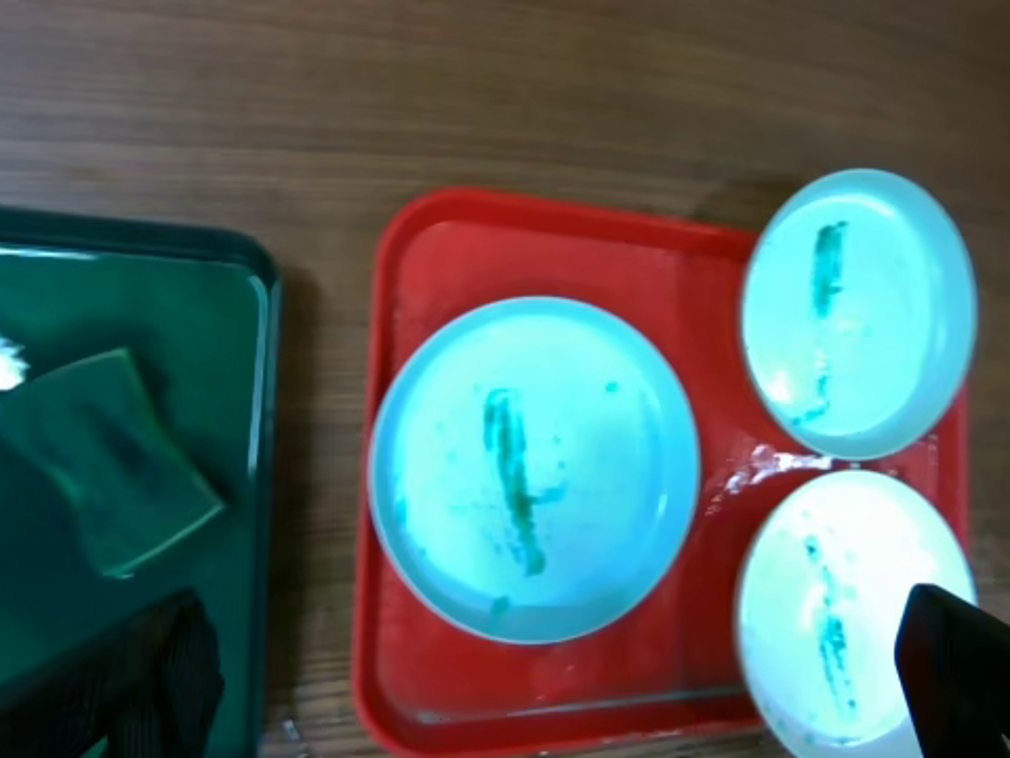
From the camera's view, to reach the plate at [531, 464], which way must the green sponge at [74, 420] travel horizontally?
Right
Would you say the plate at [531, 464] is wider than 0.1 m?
Yes
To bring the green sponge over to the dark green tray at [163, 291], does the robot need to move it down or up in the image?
Up
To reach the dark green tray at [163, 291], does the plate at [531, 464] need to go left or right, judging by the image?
Left
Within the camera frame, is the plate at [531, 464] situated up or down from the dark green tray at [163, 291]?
Down
